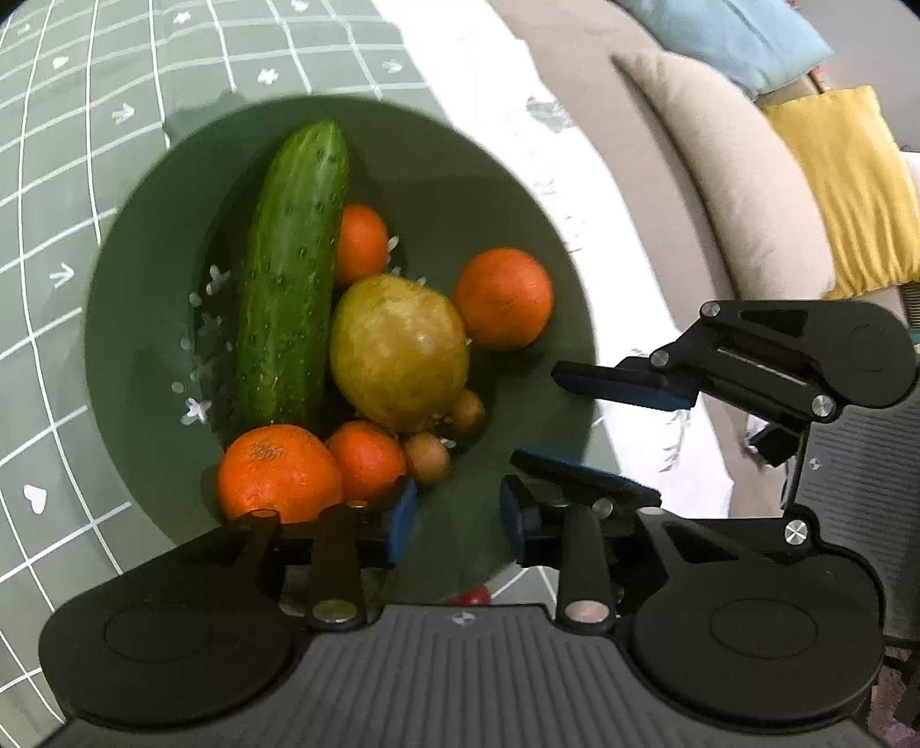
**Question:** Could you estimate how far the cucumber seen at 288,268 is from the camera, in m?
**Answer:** Estimated at 0.143 m.

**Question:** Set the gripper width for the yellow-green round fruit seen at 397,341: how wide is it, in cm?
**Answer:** 6.0 cm or so.

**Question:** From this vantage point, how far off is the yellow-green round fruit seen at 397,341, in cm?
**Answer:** Maybe 16.2 cm.

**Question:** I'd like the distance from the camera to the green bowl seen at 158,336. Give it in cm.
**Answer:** It's 13.6 cm away.

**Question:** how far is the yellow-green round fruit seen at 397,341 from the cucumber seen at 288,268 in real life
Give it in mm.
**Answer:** Looks like 50 mm.

